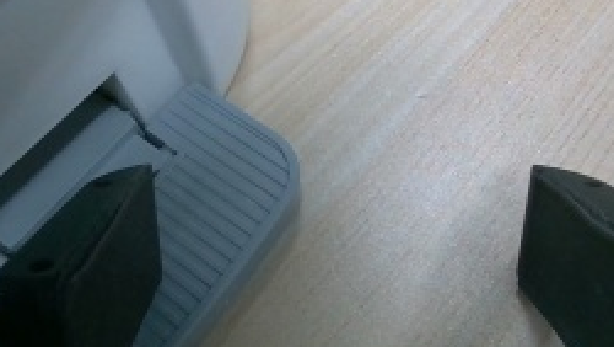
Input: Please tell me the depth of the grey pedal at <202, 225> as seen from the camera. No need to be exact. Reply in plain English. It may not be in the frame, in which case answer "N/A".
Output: The range from the camera to the grey pedal at <202, 225> is 0.12 metres.
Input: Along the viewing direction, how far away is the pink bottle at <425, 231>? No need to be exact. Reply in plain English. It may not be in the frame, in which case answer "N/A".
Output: N/A
